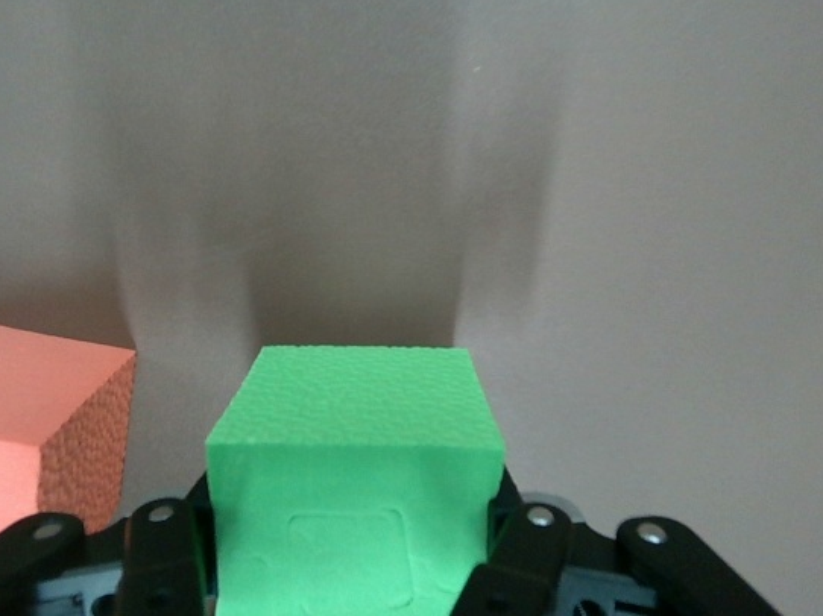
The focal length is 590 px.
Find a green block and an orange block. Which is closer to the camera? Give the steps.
Green block: pixel (356, 457), depth ≈ 11.4 cm
Orange block: pixel (18, 411), depth ≈ 14.8 cm
Comparison: 11.4 < 14.8
Closer to the camera: green block
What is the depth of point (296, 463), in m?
0.114
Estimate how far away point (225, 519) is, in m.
0.117
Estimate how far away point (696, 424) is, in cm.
20.5
